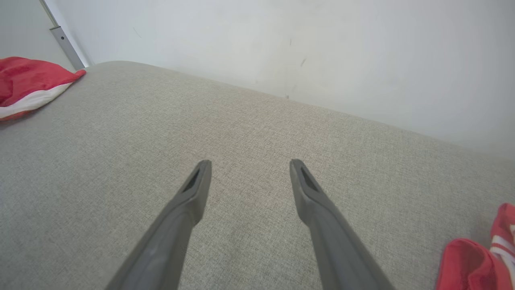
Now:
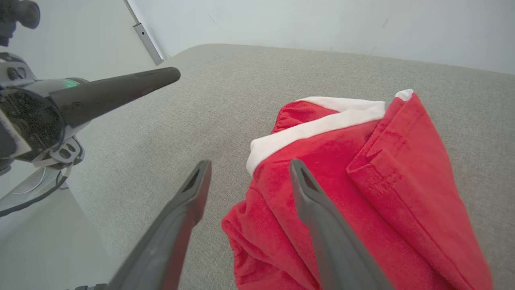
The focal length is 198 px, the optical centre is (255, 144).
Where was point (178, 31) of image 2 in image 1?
[103, 40]
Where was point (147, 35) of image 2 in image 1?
[67, 40]
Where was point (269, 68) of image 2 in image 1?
[159, 105]
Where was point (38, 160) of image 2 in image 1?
out of view
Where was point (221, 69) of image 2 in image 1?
[107, 99]
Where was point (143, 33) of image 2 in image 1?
[62, 37]
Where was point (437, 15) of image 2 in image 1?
[349, 62]
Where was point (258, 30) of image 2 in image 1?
[184, 51]
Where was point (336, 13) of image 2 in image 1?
[257, 47]
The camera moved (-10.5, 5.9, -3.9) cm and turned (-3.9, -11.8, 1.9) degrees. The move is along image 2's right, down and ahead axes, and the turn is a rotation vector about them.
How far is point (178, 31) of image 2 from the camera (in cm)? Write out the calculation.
Match in image 1: (103, 40)
Lens distortion: too large to triangulate
Estimated depth ~ 86.4 cm
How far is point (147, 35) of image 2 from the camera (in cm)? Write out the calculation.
Match in image 1: (67, 40)
Lens distortion: too large to triangulate
Estimated depth ~ 97.5 cm
